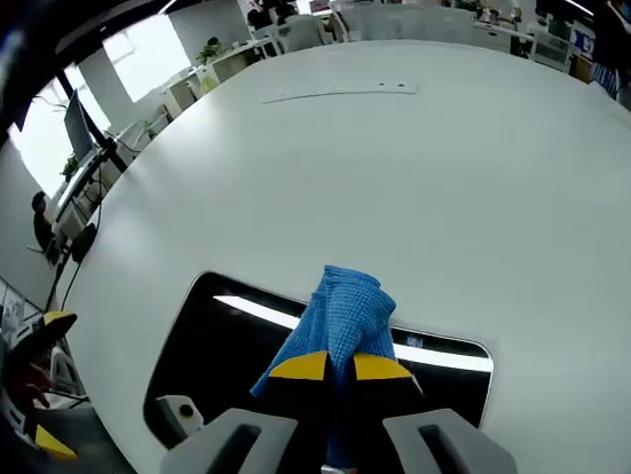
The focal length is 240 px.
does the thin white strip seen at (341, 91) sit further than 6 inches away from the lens Yes.
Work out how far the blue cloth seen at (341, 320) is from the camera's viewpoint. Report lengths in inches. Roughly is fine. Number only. 4
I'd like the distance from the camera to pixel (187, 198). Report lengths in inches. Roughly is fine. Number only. 11
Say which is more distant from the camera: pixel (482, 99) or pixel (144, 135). pixel (144, 135)
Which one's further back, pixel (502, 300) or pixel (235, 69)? pixel (235, 69)
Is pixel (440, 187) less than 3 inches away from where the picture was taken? No.
